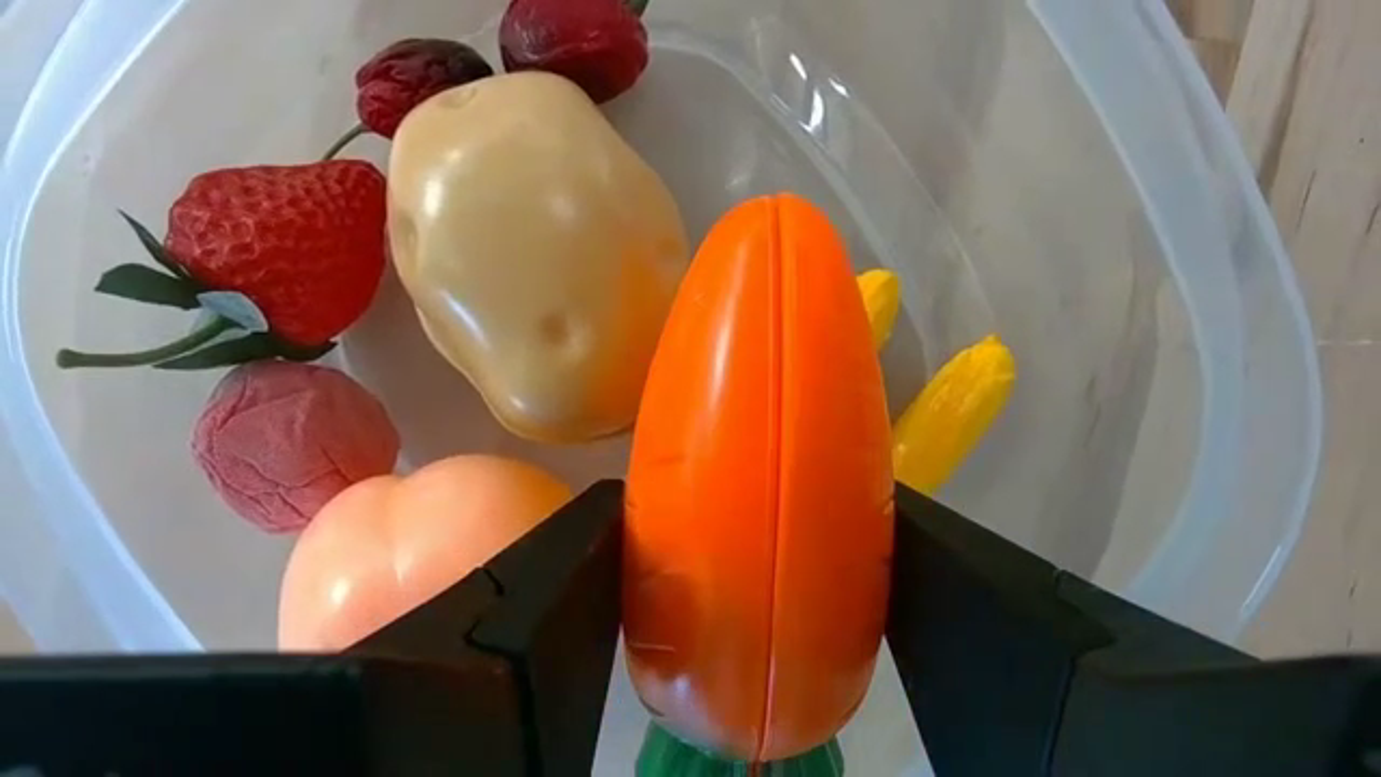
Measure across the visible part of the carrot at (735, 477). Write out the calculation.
Actual size ≈ 3.3 cm
Opposite edges: (629, 475), (892, 482)
Size in pixels = √((892 − 629)² + (482 − 475)²) = 263 px
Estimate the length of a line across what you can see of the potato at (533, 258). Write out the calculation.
Actual size ≈ 4.5 cm
Opposite edges: (433, 345), (646, 162)
Size in pixels = √((646 − 433)² + (345 − 162)²) = 281 px
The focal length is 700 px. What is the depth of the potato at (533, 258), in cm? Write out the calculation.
Distance = focal length × actual size / size in pixels = 700 × 4.5 / 281 = 11.2 cm
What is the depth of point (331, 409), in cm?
12.5
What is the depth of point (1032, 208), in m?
0.13
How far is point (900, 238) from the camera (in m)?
0.13
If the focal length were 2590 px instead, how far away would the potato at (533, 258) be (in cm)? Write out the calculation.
Distance = focal length × actual size / size in pixels = 2590 × 4.5 / 281 = 41.5 cm
